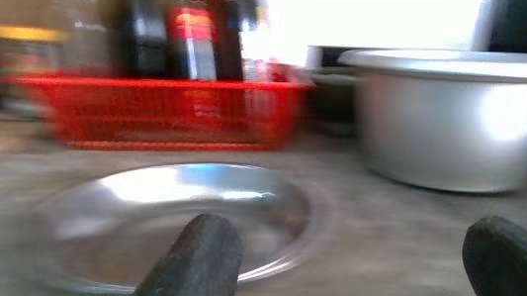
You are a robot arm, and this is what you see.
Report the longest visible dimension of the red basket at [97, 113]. My estimate is 27.5 cm.
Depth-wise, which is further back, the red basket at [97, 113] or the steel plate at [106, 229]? The red basket, it's more distant.
